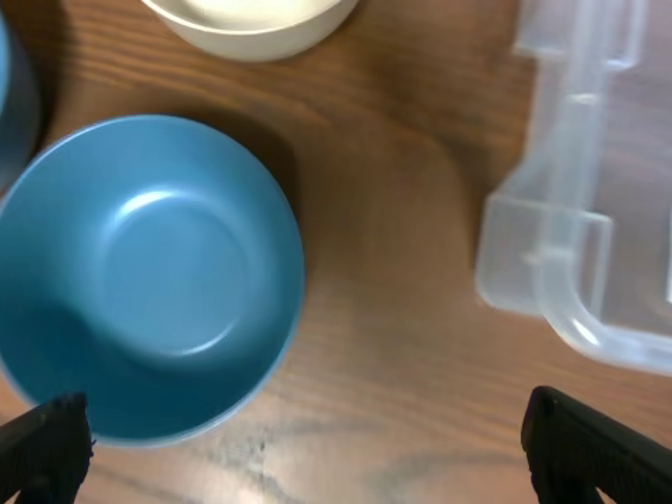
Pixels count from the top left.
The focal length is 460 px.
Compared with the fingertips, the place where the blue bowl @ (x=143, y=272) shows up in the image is higher.
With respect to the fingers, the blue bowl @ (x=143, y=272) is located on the left.
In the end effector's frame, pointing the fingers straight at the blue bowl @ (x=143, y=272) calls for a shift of 9.9 cm left and 6.7 cm down.
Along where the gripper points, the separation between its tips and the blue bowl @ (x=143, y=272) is 18.6 cm.
